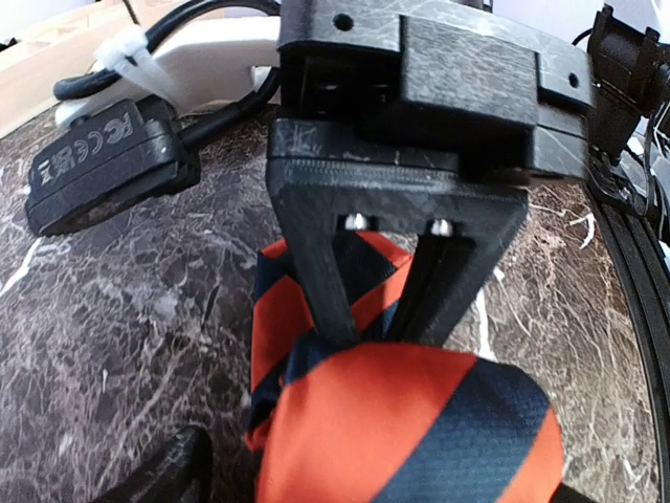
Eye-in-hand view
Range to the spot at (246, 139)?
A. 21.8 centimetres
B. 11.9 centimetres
A
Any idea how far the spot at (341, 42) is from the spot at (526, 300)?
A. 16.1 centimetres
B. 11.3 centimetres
A
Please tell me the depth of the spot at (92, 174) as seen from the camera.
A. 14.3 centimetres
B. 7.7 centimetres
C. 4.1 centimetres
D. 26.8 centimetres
B
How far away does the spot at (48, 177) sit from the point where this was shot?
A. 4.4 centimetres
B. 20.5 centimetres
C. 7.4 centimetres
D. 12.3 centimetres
C
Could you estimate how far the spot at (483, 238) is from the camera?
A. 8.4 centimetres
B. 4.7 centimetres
A
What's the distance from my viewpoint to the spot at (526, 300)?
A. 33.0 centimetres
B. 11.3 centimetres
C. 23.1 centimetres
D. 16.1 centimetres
D
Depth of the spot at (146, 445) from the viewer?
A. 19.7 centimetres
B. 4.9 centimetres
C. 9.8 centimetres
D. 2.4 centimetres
C
